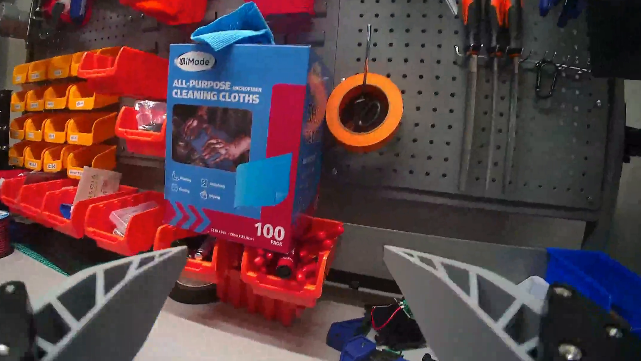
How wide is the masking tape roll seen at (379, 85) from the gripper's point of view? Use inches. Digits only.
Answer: 4.7
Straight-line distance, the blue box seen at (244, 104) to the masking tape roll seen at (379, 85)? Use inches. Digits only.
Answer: 8.5
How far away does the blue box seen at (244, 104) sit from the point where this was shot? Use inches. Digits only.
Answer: 12.9
